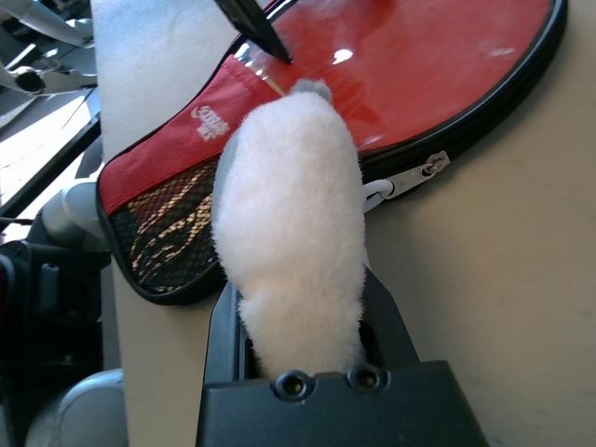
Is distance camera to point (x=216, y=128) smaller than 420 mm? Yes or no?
yes
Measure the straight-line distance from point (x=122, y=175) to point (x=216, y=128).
60 mm
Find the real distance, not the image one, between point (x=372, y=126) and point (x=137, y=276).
133 mm
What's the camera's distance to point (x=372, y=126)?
167 mm
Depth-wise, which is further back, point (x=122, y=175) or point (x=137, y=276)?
point (x=122, y=175)
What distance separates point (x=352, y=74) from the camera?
185 mm
